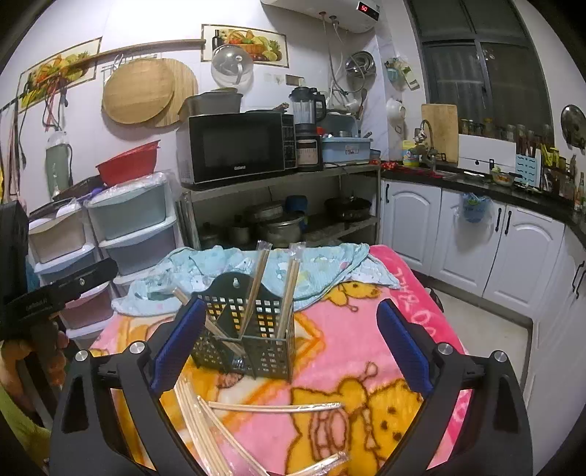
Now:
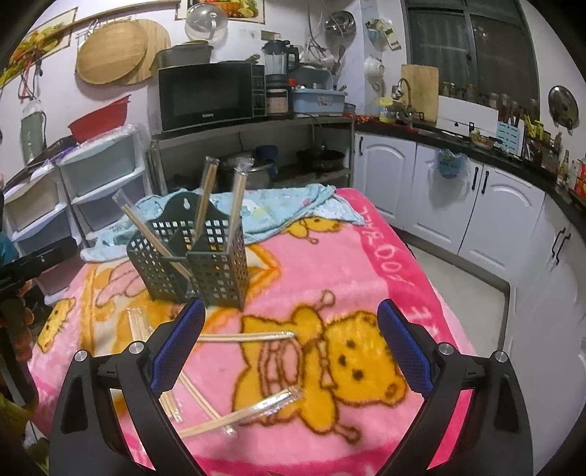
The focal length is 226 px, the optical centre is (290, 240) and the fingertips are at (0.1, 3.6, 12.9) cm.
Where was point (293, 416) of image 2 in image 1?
[341, 474]
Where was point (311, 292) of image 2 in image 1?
[355, 364]
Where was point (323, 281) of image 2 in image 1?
[365, 352]
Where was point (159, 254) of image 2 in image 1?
[211, 333]
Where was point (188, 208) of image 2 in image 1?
[238, 287]
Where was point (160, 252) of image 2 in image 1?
[211, 331]
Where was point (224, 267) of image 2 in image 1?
[279, 349]
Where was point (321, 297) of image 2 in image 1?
[365, 369]
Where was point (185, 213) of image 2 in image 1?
[234, 291]
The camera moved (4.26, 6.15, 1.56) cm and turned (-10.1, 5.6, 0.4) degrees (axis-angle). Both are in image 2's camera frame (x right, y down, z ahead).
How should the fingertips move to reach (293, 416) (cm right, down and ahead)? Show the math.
In image 1: (341, 474)
Lens distortion: too large to triangulate
Estimated depth ≈ 18.8 cm
Right of the camera ≈ 0.3 cm
Down from the camera ≈ 19.0 cm
From the fingertips = (right, down, depth) − fingertips = (0.3, 19.0, 18.8) − (0.1, 3.6, 12.9) = (0.2, 15.4, 5.9) cm
Between the fingers? no
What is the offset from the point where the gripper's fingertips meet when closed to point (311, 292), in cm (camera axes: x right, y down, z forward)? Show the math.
In image 1: (355, 364)
Lens distortion: too large to triangulate
Estimated depth ≈ 33.8 cm
Right of the camera ≈ 3.1 cm
Down from the camera ≈ 8.0 cm
From the fingertips = (right, down, depth) − fingertips = (3.1, 8.0, 33.8) − (0.1, 3.6, 12.9) = (3.0, 4.4, 20.9) cm
Between the fingers? no
